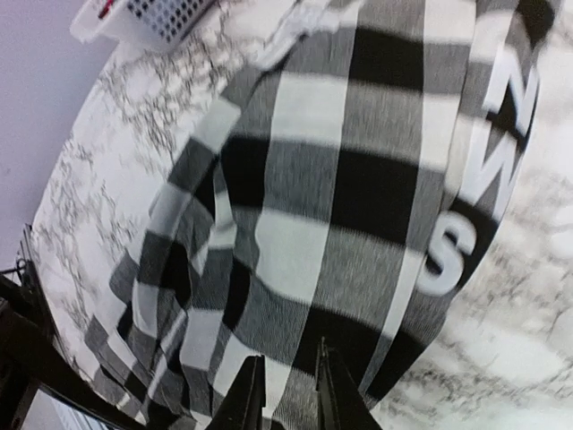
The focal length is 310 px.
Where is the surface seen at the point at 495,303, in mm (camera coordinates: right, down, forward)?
(111, 46, 127)

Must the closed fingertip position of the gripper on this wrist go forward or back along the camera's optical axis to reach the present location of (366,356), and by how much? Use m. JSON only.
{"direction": "forward", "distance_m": 0.041}

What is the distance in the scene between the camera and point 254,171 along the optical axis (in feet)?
0.56

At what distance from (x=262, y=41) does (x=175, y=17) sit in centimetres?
13.0

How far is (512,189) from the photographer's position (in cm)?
12.2

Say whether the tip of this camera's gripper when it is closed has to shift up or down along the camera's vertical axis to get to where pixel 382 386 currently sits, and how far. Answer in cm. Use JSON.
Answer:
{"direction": "down", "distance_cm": 3.7}

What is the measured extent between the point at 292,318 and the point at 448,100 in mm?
133

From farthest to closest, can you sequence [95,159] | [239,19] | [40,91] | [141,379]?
[40,91] → [95,159] → [239,19] → [141,379]

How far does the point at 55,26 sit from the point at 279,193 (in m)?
0.58

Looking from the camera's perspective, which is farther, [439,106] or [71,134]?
[71,134]

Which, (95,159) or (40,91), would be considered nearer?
(95,159)

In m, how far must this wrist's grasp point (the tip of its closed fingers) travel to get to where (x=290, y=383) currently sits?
0.07

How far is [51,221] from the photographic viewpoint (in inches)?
16.46

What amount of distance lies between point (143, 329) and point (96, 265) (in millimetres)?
148

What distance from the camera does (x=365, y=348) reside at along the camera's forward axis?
5.30 inches

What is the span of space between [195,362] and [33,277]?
0.45 m

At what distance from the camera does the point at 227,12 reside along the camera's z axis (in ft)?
0.99

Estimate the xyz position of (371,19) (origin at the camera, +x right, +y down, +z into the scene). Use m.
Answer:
(0.053, -0.111, 0.148)

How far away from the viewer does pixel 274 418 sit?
0.15 metres

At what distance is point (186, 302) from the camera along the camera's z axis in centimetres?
20.0

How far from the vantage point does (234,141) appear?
0.594 feet

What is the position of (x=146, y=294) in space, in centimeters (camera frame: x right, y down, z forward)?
(-9.9, 6.1, 21.0)

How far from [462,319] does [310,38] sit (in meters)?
0.18

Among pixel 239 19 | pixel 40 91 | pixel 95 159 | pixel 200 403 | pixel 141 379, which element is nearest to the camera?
pixel 200 403

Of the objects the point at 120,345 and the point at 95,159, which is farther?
the point at 95,159

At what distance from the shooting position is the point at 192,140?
213 mm

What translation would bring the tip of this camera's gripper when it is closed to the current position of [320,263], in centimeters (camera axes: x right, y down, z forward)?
(1.9, -2.7, 5.4)
